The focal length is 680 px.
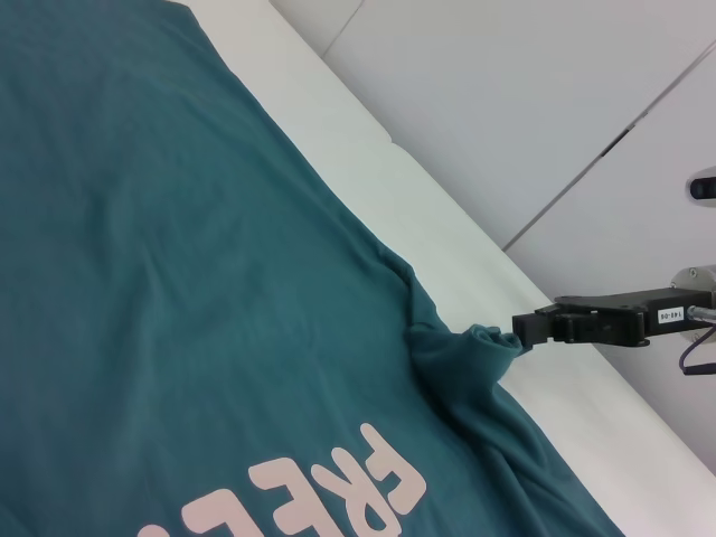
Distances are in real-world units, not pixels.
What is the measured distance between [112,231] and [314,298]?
5.40 inches

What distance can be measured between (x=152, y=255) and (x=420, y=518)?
191 millimetres

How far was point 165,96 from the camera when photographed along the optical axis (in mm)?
508

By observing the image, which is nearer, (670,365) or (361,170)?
(361,170)

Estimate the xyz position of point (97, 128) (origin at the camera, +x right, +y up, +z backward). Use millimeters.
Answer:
(-152, 87, -412)

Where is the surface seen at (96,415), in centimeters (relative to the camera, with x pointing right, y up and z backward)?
(-9.5, -5.3, -25.7)

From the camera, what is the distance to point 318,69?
91.3 centimetres

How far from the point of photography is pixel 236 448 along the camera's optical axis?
0.965 ft

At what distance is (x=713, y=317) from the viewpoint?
48.6cm

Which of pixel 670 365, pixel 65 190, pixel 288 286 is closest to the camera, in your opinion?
pixel 65 190

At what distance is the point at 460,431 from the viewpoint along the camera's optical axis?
1.407 feet

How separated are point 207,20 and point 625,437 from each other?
0.60 meters

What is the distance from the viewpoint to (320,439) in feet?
1.11

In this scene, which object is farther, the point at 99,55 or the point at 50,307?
the point at 99,55

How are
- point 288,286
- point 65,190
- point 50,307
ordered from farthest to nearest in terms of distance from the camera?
1. point 288,286
2. point 65,190
3. point 50,307

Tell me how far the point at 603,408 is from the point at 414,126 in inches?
17.93

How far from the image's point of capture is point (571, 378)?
0.67 m

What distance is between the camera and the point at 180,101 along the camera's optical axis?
1.698ft

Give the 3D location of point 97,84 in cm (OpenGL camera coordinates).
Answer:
(-16.6, 12.5, -45.3)

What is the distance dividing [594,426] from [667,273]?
27.9 centimetres

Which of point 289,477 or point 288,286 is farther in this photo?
point 288,286

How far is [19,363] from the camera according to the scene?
0.824ft

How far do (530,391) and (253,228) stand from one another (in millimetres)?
281
